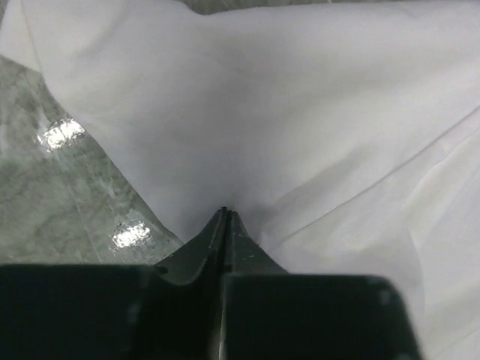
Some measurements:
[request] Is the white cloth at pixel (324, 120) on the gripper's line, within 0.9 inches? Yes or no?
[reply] No
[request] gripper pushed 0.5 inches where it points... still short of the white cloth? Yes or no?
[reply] Yes
